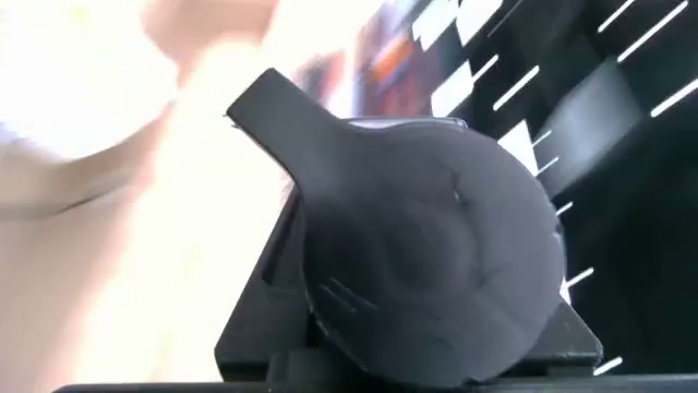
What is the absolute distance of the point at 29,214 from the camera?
0.468 meters

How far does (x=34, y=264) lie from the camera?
47.5cm

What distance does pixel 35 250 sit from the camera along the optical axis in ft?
1.570

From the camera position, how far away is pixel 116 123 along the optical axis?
478 mm

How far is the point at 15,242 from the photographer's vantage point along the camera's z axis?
1.481 ft

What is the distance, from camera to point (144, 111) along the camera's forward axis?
509 mm

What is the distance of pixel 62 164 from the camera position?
0.521 m

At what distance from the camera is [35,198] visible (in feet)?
1.559

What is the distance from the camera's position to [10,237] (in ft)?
1.459
